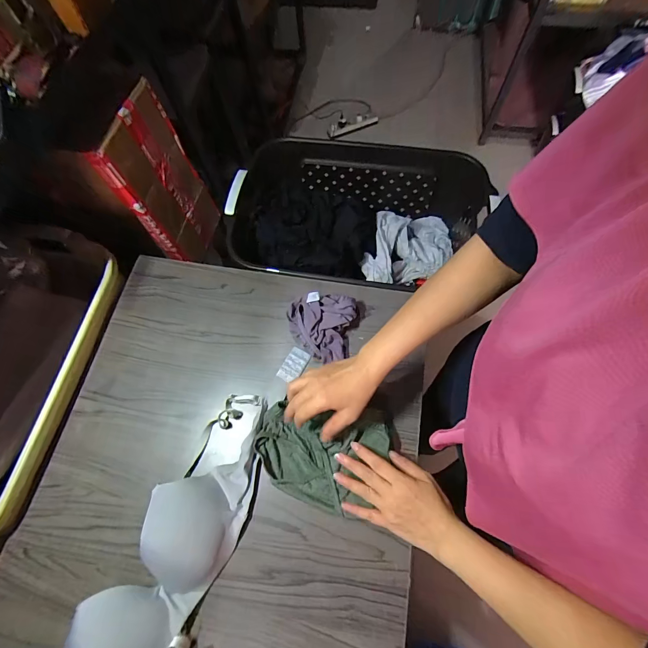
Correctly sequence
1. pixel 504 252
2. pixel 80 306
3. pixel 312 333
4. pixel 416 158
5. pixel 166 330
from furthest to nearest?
pixel 416 158 → pixel 80 306 → pixel 166 330 → pixel 312 333 → pixel 504 252

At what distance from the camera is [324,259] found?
2.308 feet

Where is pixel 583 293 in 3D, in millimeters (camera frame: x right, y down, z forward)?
(163, -19, 207)

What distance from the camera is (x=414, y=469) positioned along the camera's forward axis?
1.540 ft

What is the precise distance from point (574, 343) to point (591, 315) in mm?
20

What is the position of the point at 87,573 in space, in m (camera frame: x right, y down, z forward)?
(-0.343, 0.361, 0.476)

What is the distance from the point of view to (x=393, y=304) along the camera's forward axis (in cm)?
61.8

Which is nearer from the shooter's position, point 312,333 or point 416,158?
point 312,333

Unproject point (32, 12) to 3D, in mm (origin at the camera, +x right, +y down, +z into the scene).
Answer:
(-411, -440, 463)

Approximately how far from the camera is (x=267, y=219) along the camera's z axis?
30.50 inches

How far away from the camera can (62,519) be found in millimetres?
506

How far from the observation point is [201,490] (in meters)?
0.499

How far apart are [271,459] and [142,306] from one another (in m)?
0.389

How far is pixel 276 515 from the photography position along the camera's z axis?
50.0 cm

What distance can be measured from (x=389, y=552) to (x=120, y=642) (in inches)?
14.21

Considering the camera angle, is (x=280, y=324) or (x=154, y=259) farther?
(x=154, y=259)

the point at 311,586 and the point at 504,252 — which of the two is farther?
the point at 311,586

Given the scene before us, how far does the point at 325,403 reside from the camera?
440mm

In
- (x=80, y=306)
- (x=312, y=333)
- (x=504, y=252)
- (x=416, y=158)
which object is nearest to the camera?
(x=504, y=252)

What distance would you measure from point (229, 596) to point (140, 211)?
689mm

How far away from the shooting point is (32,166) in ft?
2.090

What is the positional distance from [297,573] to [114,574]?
265 mm

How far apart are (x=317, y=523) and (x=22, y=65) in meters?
0.766
